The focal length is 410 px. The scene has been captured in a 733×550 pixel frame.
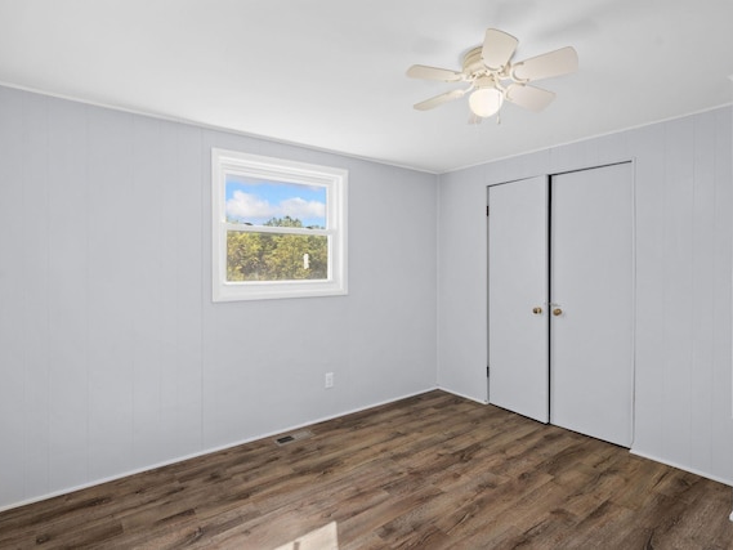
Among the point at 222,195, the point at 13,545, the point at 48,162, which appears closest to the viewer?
the point at 13,545

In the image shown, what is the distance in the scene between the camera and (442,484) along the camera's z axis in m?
2.61

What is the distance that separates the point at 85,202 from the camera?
8.41 feet

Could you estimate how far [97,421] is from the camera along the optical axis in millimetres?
2609

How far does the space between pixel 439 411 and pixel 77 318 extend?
2.97 meters

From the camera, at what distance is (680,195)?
2.77m

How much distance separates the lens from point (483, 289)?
4.07 meters

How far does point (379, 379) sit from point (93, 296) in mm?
2510

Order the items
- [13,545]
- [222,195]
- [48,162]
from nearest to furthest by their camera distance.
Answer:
[13,545] → [48,162] → [222,195]

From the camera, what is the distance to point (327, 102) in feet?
8.36

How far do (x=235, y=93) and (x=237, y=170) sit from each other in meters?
0.90

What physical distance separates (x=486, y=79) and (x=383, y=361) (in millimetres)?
2804

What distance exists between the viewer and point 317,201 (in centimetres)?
372

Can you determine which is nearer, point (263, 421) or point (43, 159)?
point (43, 159)

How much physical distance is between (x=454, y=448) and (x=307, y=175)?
2.52 metres

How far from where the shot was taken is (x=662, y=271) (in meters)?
2.86

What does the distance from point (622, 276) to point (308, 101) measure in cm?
259

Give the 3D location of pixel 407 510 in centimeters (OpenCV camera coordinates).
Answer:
(24, 134, 234)

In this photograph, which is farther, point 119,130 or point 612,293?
point 612,293

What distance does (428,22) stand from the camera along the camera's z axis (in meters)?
1.70

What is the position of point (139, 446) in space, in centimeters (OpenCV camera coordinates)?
(-150, 114, 277)

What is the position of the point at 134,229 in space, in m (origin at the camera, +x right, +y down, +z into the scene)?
(-1.52, -0.29, 2.73)

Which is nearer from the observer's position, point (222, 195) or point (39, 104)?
point (39, 104)
